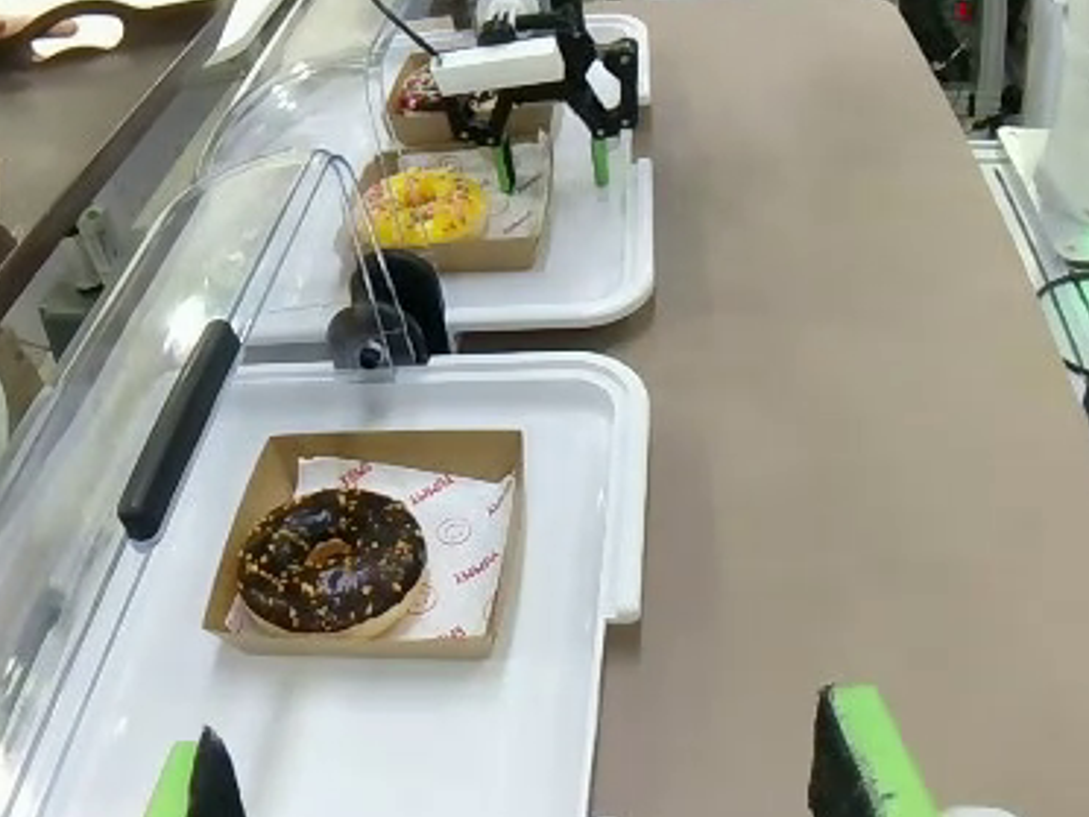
Teleop here, how wide is the chocolate donut at (332, 566) so I can set the jaws (centimeters)?

9.0

Checking: how far is the brown cardboard box at (463, 455) from my camera right now (centimeters)?

55.8

Now find how far the brown cardboard box at (463, 455) is from the chocolate donut at (332, 566). (in centimeters)

9.8

